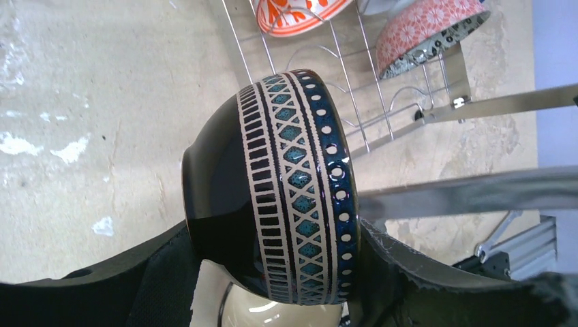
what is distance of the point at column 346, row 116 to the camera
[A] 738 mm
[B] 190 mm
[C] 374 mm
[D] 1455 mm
[C]

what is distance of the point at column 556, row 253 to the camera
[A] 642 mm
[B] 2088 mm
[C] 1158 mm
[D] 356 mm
[A]

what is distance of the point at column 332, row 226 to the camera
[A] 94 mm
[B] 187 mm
[A]

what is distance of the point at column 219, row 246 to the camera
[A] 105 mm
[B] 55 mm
[A]

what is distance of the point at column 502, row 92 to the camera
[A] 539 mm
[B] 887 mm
[A]

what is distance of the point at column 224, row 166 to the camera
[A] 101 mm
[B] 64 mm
[A]

